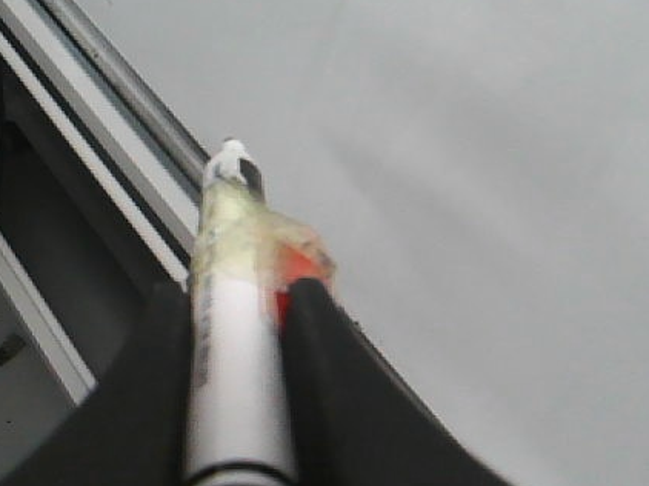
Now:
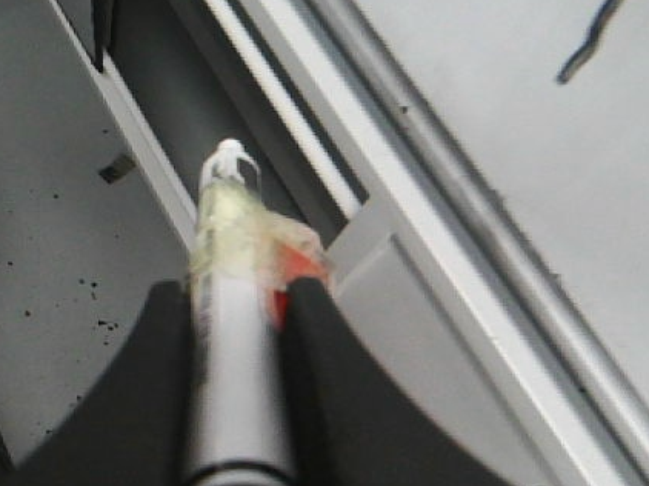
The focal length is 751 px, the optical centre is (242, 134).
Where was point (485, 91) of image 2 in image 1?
[280, 182]
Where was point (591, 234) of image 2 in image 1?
[367, 282]
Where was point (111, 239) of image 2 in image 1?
[3, 423]
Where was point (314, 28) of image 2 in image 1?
[161, 159]
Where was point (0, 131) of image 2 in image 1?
out of view
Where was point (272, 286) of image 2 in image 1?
moved
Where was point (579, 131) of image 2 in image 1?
[342, 199]
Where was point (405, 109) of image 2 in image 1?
hidden
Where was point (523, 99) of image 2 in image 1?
[304, 182]
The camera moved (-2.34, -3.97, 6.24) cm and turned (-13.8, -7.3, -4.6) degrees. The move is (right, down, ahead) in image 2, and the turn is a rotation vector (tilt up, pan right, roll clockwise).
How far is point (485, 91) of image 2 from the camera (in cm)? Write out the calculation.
Match in image 1: (280, 182)
Lens distortion: small
Corrected for the turn = (280, 182) rotated by (13.8, 7.3, 4.6) degrees = (382, 6)
Shift in x = 382 - 485 = -103 px
Pixels from centre = 382 - 242 = 140 px
Depth = (focal length * move right - pixels from centre * move ahead) / shift = (751 * (-2.34) - 140 * 6.24) / (-103) = (-1757.34 - 873.6) / (-103) = -2630.94 / (-103) = 25.5 cm
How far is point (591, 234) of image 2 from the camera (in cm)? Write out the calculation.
Match in image 1: (367, 282)
Lens distortion: small
Corrected for the turn = (367, 282) rotated by (13.8, 7.3, 4.6) degrees = (460, 114)
Shift in x = 460 - 591 = -131 px
Pixels from centre = 460 - 242 = 218 px
Depth = (focal length * move right - pixels from centre * move ahead) / shift = (751 * (-2.34) - 218 * 6.24) / (-131) = (-1757.34 - 1360.32) / (-131) = -3117.66 / (-131) = 23.8 cm
